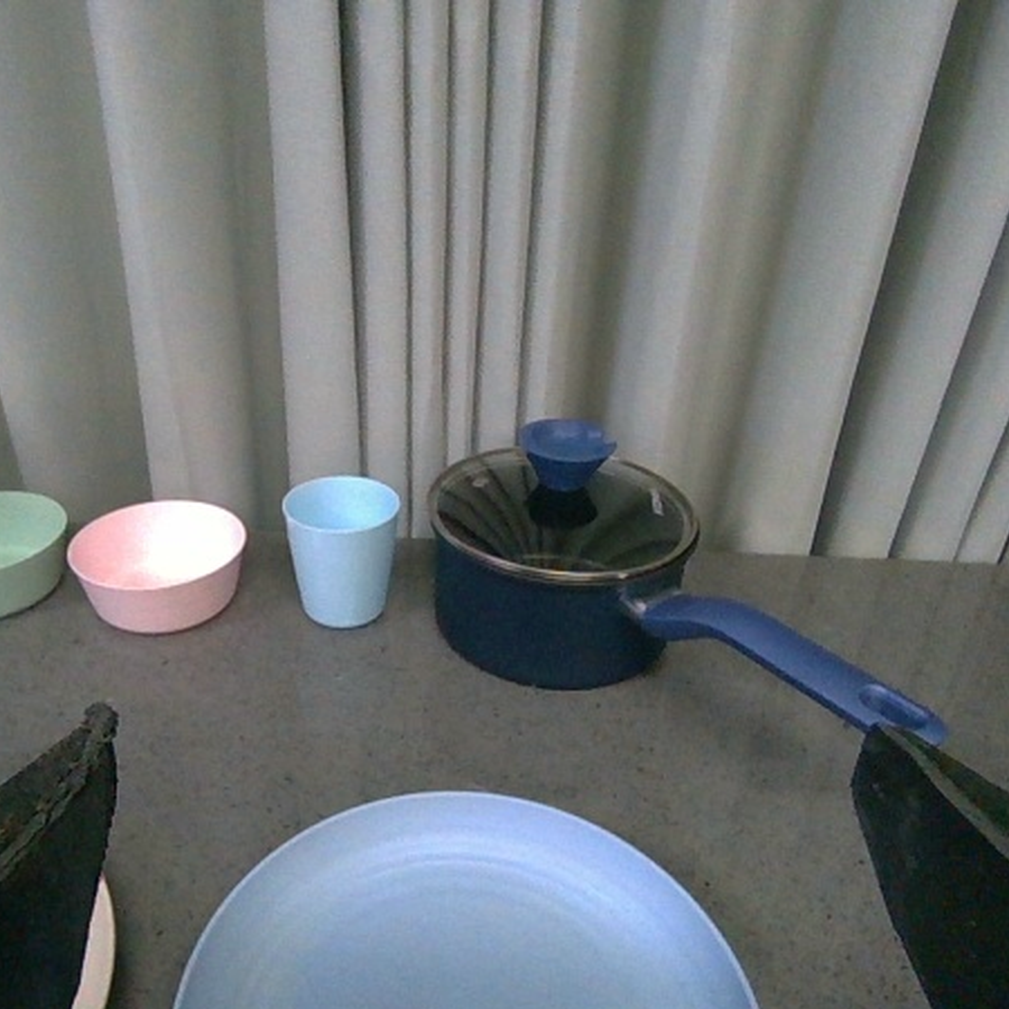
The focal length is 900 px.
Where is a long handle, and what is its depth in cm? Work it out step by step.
Pixel: (669, 615)
Edges: (644, 595), (944, 730)
Size in pixels = √((944 - 644)² + (730 - 595)²) = 329 px
Real size ≈ 16.8 cm
Depth = focal length × real size / size in pixels = 900 × 16.8 / 329 = 46.0 cm
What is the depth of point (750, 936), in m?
0.40
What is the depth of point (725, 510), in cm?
70.5
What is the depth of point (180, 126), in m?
0.55
